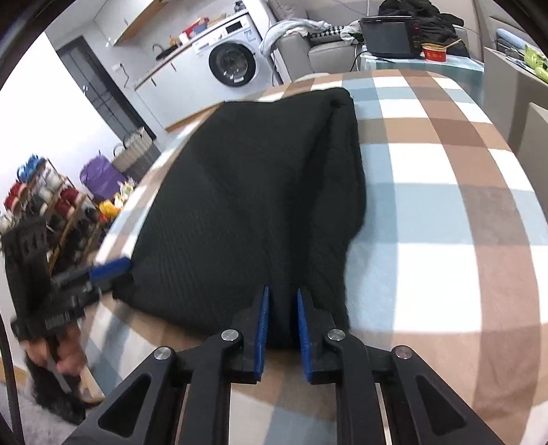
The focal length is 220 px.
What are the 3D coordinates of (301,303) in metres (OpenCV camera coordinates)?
(0.013, 0.039, 0.101)

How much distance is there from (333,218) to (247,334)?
0.114 meters

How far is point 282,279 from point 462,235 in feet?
0.477

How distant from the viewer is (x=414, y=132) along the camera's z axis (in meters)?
0.212

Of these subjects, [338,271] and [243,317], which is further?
[338,271]

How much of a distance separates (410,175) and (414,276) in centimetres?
10.3

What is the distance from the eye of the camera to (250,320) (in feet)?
0.284

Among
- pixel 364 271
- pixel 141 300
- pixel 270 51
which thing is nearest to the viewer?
pixel 364 271

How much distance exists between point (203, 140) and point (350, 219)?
224 millimetres

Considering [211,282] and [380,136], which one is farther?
[380,136]

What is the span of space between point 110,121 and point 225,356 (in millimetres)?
3554

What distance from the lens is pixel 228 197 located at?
203 mm

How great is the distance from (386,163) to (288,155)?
0.102 meters

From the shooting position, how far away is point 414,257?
0.441ft

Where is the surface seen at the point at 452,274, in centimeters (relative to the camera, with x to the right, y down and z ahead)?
(12.5, 3.4, 11.3)

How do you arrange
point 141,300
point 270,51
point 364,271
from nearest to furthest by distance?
point 364,271 → point 141,300 → point 270,51

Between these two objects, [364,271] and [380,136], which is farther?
[380,136]

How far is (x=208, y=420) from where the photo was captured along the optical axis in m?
0.037

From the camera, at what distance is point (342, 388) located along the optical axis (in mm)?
50

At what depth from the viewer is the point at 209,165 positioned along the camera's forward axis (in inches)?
9.48

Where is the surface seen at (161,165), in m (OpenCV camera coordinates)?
(-0.287, -0.150, 0.497)

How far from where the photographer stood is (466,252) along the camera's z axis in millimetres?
116

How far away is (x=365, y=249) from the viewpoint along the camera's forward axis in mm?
155
